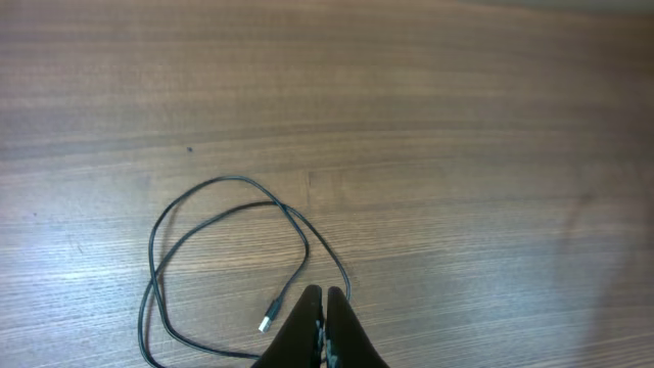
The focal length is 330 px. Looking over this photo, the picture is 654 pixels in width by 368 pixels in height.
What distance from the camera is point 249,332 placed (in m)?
0.306

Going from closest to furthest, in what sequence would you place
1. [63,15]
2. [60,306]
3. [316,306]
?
[316,306]
[60,306]
[63,15]

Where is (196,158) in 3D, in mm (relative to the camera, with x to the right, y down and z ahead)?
(-140, -28, 353)

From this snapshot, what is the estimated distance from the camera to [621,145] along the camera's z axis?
48.5 cm

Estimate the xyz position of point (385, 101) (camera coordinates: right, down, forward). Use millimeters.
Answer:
(75, -107, 427)

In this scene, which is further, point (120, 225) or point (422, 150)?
point (422, 150)

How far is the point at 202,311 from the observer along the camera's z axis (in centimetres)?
30.4

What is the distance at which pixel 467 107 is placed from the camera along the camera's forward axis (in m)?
0.450

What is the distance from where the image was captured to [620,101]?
0.518 metres

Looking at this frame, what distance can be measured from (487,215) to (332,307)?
37.2cm

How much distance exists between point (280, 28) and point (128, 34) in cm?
18.2

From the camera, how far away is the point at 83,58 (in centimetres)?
36.7

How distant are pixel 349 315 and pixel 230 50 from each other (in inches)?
16.01

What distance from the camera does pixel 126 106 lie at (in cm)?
35.7

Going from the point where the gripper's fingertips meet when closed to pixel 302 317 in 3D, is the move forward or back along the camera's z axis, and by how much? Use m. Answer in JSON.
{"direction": "back", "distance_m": 0.022}

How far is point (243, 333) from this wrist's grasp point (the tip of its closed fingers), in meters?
0.246

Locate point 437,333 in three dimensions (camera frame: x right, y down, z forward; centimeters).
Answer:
(11.3, 15.3, 33.9)

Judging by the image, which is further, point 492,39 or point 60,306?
point 492,39

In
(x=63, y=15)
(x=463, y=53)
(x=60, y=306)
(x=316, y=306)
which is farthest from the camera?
(x=463, y=53)

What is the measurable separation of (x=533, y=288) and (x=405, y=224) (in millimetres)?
168

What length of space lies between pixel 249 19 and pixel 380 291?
371 millimetres

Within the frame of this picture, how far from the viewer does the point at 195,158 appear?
0.353 metres

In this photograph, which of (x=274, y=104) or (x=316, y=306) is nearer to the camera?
(x=316, y=306)

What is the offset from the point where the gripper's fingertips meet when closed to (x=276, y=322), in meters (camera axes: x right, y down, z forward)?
(-0.048, 0.096, 0.218)

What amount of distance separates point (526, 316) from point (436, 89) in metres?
0.298

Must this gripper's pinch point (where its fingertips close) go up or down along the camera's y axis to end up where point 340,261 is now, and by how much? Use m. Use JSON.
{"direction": "down", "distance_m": 0.045}

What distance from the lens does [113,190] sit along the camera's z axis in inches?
12.80
